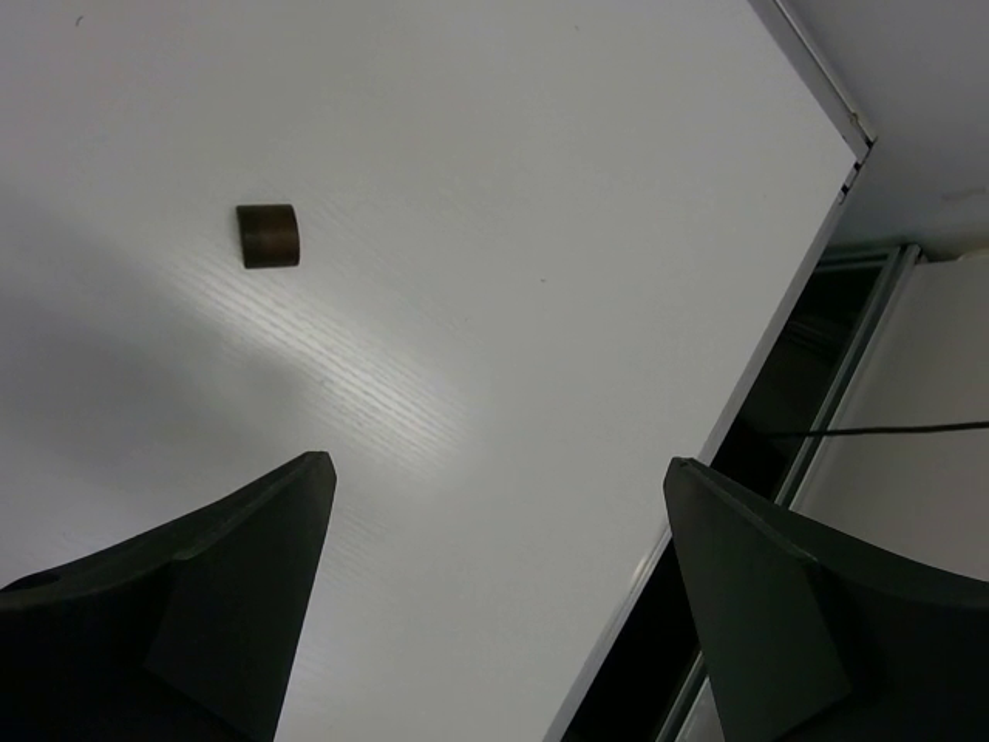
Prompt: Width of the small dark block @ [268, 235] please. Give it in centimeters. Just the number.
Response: 3.1

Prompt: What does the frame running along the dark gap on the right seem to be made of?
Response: Grey metal, by the look

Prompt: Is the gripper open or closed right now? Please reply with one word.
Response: Open

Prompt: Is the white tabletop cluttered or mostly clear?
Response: Mostly clear

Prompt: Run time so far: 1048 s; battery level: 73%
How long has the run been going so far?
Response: 1048 s

